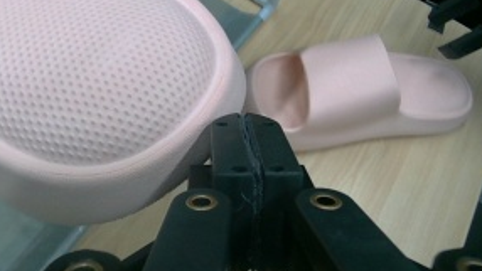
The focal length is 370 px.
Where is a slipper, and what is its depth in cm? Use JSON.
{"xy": [344, 91], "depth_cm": 31.8}
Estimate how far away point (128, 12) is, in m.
0.172
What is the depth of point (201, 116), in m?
0.141
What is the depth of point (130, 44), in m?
0.161
